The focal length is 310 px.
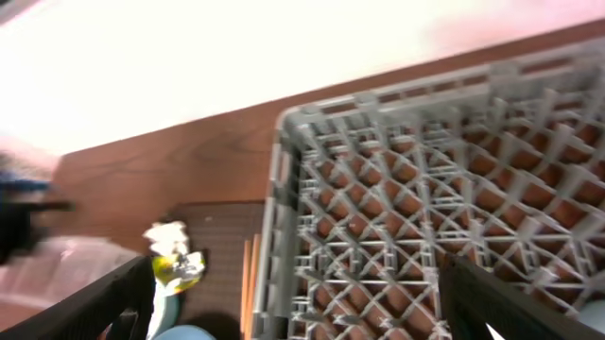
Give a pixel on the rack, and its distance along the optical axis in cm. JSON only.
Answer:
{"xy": [425, 190], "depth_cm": 44.9}

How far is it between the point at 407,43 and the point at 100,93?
69.4 cm

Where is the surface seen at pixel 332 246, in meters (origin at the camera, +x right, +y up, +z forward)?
(0.051, -0.120, 0.477)

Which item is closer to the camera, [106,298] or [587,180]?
[106,298]

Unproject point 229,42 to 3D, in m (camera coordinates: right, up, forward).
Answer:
(-0.131, 0.235, 0.571)

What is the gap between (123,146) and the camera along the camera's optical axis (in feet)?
2.902

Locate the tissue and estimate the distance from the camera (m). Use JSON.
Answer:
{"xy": [163, 231], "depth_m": 0.627}

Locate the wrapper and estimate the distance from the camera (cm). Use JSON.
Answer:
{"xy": [181, 269], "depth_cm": 57.1}

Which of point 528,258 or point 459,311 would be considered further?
point 528,258

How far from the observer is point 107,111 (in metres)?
0.794

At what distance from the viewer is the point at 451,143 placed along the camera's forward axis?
46.5cm

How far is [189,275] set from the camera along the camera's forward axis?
55.7cm

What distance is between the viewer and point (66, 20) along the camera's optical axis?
1.837ft

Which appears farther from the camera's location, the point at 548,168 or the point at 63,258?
the point at 63,258

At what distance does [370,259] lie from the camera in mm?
439

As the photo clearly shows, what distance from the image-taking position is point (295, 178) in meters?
0.539

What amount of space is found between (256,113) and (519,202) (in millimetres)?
524

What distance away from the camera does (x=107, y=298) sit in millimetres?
70

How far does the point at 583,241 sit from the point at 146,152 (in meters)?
0.884

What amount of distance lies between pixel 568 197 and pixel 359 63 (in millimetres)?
386
